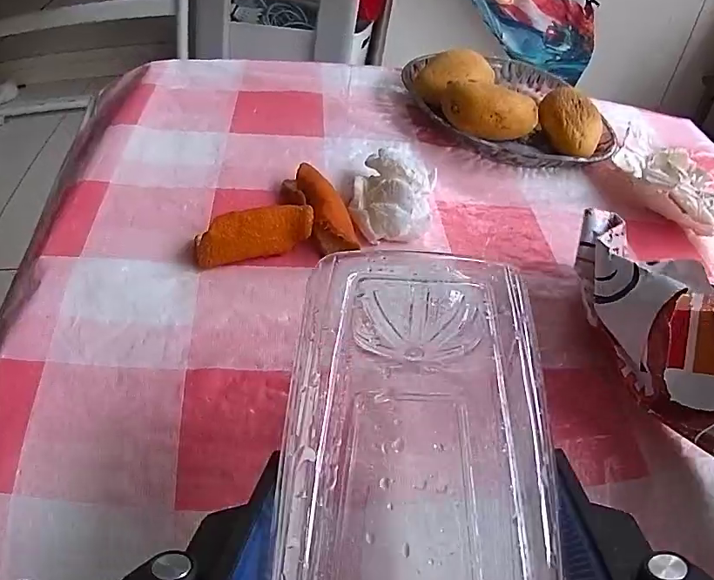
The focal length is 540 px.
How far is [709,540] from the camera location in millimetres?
148

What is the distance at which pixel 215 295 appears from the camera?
0.206 m

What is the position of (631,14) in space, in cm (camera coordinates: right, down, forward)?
(63.4, -67.8, 104.3)

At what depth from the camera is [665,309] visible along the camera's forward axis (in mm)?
173

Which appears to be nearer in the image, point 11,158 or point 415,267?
point 415,267

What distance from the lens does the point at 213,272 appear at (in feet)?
0.704

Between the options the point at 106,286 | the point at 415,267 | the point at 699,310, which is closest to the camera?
the point at 415,267

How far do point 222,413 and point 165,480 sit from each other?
30 millimetres

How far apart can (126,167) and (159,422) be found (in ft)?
0.493

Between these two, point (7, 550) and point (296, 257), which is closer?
point (7, 550)

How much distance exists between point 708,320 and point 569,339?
0.064 meters

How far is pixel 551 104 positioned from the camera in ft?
1.061

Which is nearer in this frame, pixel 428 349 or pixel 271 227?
pixel 428 349

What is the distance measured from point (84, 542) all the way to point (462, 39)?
118.0 cm

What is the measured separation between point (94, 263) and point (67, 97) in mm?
1220

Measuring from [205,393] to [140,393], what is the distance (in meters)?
0.023

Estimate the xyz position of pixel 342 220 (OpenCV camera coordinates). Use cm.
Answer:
(-0.6, -2.9, 22.8)

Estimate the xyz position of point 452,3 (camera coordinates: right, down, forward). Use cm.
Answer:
(18.7, -61.1, 101.4)

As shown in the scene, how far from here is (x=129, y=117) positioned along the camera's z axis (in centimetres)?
28.6

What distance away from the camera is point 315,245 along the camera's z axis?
234 mm

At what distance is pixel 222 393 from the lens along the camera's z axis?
0.175 meters

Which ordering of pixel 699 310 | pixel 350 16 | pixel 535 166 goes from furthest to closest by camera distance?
pixel 350 16 > pixel 535 166 > pixel 699 310

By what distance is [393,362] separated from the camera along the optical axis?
0.341ft
